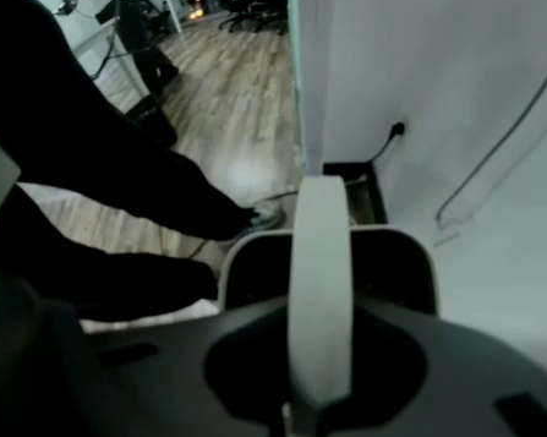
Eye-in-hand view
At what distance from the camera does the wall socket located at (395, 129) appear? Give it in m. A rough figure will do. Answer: Looks like 0.39 m.
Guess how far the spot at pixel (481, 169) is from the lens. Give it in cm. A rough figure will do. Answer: The depth is 17 cm.
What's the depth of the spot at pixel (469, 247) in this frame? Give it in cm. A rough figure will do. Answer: Estimated at 21 cm.
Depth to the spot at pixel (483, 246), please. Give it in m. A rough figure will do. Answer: I'd say 0.18 m.
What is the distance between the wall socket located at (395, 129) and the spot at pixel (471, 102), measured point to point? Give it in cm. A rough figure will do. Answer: Roughly 24 cm in a straight line.
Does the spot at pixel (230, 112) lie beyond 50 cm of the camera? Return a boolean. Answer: True
